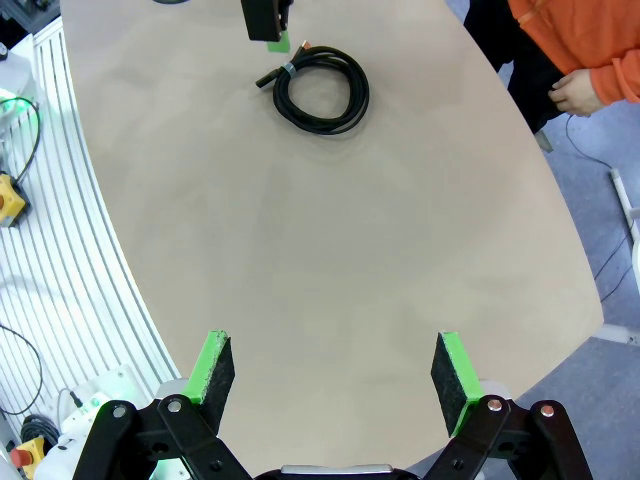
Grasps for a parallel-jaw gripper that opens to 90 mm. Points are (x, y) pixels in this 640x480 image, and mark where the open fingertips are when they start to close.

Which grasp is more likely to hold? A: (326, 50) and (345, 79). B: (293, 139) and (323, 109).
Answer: B

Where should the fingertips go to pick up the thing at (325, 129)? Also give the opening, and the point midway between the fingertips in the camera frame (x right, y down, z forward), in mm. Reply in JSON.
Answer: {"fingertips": [[249, 87], [297, 89]], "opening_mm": 64, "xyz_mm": [-64, -210, 449]}

